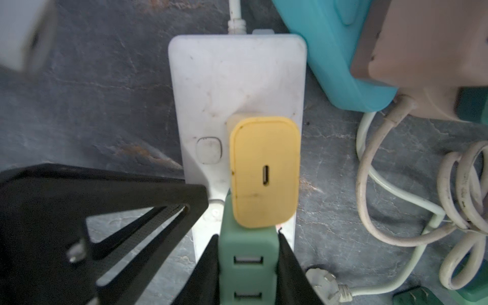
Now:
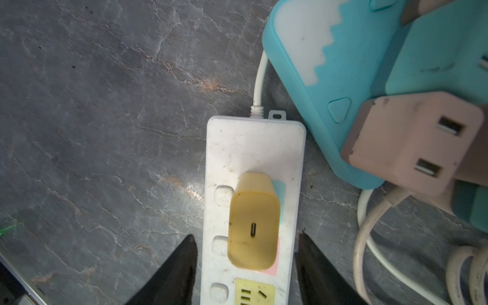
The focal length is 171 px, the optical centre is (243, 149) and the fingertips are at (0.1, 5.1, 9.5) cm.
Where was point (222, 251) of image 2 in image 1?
[216, 216]
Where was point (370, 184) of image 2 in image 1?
[380, 102]
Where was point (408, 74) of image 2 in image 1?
out of view
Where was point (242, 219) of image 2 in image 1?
[249, 163]
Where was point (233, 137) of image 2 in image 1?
[210, 65]
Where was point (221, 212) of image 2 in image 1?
[209, 171]
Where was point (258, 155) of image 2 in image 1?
[247, 87]
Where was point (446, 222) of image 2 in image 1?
[435, 133]
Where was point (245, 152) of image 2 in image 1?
[229, 85]
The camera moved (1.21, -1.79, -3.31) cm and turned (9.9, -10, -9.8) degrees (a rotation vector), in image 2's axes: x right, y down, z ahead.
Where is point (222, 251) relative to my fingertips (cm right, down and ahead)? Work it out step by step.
Same point in image 1: (216, 216)
Lens distortion: small
Corrected for the turn = (216, 216) rotated by (-9.9, 10, 9.8) degrees = (231, 248)
Parallax in x = 231 − 222 = 9 px, too small to triangulate
Depth by eye ≈ 14.6 cm
Right of the camera ≈ -1.8 cm
Down from the camera ≈ 8.1 cm
Offset = (right, down, depth) − fingertips = (-1.8, 8.1, 14.6) − (0.1, 5.1, 9.5) = (-1.9, 3.0, 5.1) cm
Between the fingers? no
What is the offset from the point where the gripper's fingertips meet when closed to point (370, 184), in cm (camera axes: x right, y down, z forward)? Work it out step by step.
Same point in image 1: (380, 102)
Lens distortion: small
Corrected for the turn = (380, 102) rotated by (-9.9, 10, 9.8) degrees = (438, 157)
Parallax in x = 438 − 370 = 68 px
Pixels from centre = 438 − 243 = 195 px
Depth = (focal length × move right − pixels from centre × move ahead) ÷ parallax = (171 × 1.21 − 195 × (-3.31)) ÷ 68 = (206.91 − (-645.45)) ÷ 68 = 852.36 ÷ 68 = 12.5 cm
Right of the camera ≈ 9.3 cm
Down from the camera ≈ 2.4 cm
Offset = (right, down, depth) − fingertips = (9.3, 2.4, 12.5) − (0.1, 5.1, 9.5) = (9.2, -2.7, 3.0) cm
Between the fingers? no
